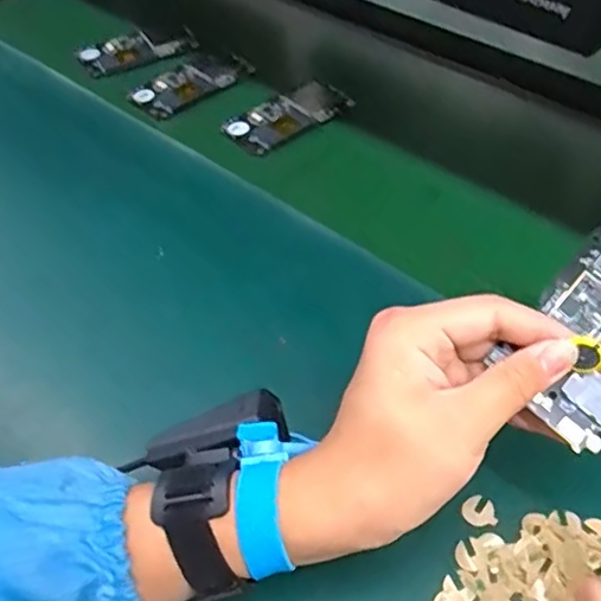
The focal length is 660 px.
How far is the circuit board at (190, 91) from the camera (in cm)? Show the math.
Edges: (139, 107), (238, 57)
Physical size ≈ 11.3 cm
Size in the image = √((238 − 139)² + (107 − 57)²) = 111 px
Distance from the camera = focal length × physical size / size in the image = 660 × 11.3 / 111 = 67.2 cm
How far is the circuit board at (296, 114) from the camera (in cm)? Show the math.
Edges: (237, 143), (340, 90)
Physical size ≈ 11.0 cm
Size in the image = √((340 − 237)² + (143 − 90)²) = 116 px
Distance from the camera = focal length × physical size / size in the image = 660 × 11.0 / 116 = 62.6 cm
